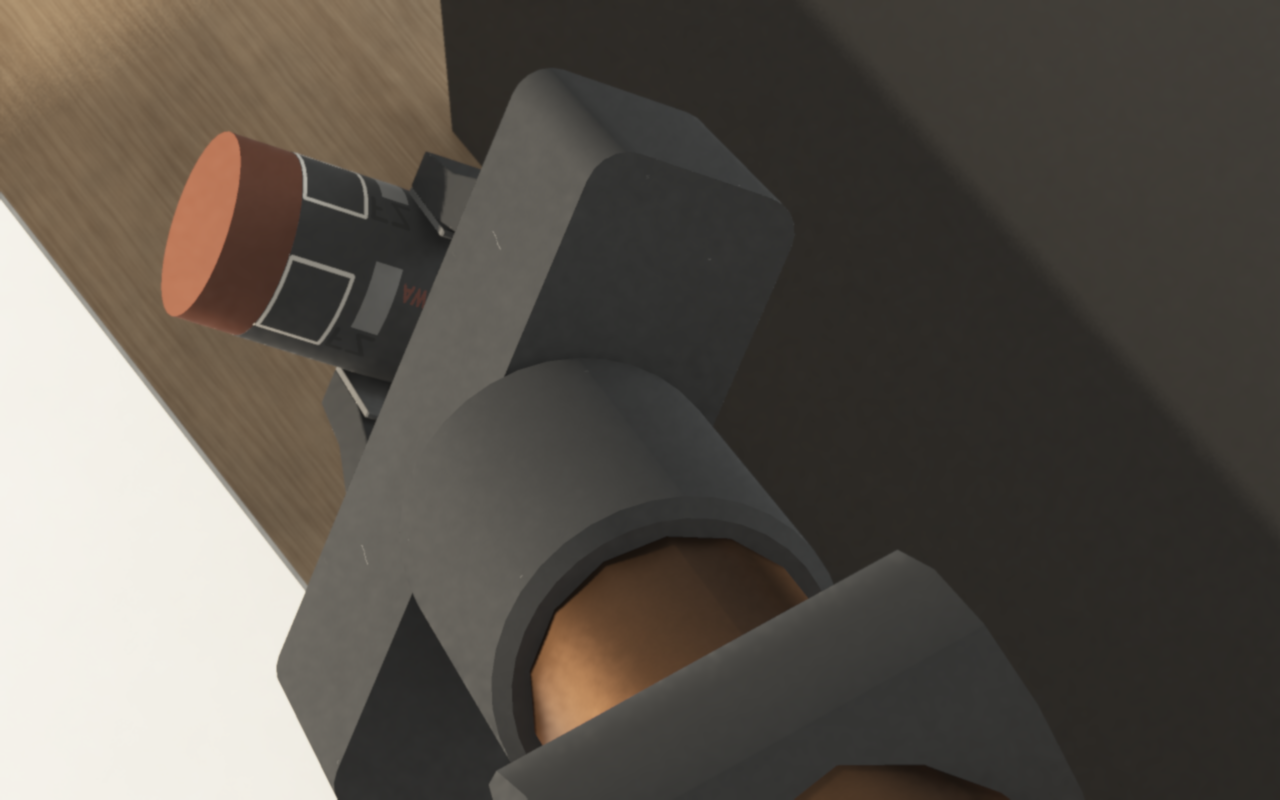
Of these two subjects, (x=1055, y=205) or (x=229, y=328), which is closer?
(x=229, y=328)

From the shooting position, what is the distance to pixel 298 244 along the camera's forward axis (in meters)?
0.91

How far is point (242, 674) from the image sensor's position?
4.093ft

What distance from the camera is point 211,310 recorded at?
0.92 m

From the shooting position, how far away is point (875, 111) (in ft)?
5.54

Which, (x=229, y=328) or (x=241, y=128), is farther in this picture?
(x=241, y=128)

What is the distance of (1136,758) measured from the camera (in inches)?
74.21

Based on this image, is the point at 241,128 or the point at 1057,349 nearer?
the point at 1057,349

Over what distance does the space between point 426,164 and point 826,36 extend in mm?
771

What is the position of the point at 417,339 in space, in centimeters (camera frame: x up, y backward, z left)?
(1.3, -86.3, 4.6)

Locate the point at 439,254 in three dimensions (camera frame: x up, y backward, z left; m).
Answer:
(0.032, -0.926, 0.045)

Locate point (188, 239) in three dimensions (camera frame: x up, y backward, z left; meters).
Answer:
(0.036, -0.930, 0.101)

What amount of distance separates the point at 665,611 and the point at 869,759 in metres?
0.07

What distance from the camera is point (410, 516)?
2.653ft

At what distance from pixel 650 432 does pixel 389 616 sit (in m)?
0.08

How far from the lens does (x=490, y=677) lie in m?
0.75

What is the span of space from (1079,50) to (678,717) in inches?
32.90

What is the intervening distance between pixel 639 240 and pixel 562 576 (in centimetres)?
9.2

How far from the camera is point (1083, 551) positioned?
1784 millimetres

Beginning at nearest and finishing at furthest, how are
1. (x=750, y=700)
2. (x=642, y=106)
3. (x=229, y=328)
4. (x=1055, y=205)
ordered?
(x=750, y=700) < (x=642, y=106) < (x=229, y=328) < (x=1055, y=205)

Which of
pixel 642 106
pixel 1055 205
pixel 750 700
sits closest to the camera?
pixel 750 700

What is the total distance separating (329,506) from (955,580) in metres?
0.37

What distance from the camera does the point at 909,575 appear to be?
691mm
